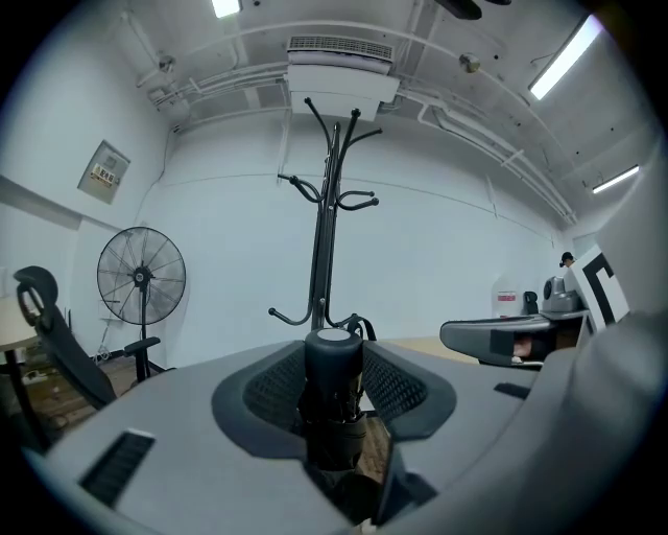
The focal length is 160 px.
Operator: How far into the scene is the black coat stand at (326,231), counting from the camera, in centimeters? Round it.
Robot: 42 centimeters
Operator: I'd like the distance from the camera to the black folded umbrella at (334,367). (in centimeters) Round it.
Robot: 9 centimeters
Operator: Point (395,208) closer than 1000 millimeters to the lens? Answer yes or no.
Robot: No
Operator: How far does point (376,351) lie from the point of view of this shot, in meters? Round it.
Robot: 0.08 meters
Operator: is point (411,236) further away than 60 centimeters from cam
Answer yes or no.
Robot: Yes
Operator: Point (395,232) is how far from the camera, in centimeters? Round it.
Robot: 142 centimeters
